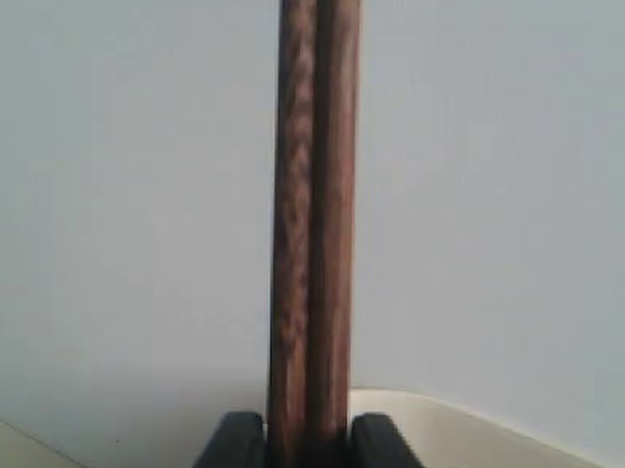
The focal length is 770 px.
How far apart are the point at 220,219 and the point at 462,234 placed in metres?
0.115

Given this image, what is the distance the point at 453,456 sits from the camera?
310mm

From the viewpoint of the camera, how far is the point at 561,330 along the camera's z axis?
272 millimetres

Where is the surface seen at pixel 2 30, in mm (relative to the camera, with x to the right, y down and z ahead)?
(-153, -100, 387)

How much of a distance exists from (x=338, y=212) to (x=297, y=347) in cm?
1.9

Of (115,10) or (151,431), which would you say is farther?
(151,431)

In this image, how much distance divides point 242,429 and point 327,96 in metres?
0.047

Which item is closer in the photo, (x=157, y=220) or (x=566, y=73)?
(x=566, y=73)

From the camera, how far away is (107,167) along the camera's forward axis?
1.233 ft

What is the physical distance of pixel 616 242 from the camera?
0.251 m

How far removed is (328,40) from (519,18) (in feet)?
0.528

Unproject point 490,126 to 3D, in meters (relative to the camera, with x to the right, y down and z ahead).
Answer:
(0.060, -0.036, 0.262)

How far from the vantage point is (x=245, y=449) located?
10.0 cm

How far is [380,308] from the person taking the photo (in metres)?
0.311

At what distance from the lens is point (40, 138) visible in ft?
1.306

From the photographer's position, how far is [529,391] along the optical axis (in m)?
0.287

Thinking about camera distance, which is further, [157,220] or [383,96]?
[157,220]
